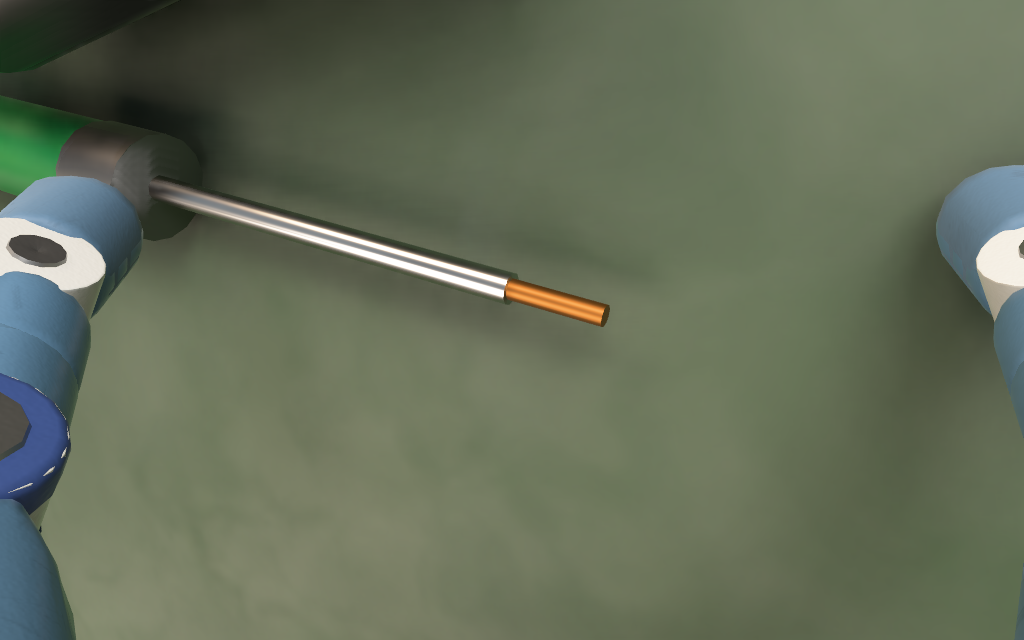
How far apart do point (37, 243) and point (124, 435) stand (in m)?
0.151

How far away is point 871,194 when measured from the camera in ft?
0.411

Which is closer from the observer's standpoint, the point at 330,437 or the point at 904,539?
the point at 904,539

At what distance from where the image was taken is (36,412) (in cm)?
7.2

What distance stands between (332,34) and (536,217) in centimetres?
6.6

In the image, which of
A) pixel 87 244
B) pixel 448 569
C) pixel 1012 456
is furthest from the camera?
pixel 448 569

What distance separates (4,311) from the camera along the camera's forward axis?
0.268ft

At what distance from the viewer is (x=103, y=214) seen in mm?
108

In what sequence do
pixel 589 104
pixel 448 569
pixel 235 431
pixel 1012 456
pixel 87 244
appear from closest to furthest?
pixel 87 244 < pixel 1012 456 < pixel 589 104 < pixel 448 569 < pixel 235 431

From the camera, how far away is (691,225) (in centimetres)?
14.0

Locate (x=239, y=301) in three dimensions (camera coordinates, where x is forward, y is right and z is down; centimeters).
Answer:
(19.5, -7.3, -0.5)

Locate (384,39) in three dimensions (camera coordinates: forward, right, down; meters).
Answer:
(0.162, -0.028, -0.063)

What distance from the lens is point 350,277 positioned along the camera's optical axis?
177mm

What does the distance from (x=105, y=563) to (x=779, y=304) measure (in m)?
0.229

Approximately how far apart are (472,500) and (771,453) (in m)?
0.070

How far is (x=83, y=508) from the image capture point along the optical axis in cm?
24.2

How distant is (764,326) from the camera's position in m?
0.137

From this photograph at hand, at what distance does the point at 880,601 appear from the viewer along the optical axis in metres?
0.136

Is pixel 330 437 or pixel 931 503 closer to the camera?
pixel 931 503

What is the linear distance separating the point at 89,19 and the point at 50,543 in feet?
0.615

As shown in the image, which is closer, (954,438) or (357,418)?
(954,438)

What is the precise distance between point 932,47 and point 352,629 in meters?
0.187

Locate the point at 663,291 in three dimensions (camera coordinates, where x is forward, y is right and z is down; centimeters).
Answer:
(14.4, 3.0, -0.6)
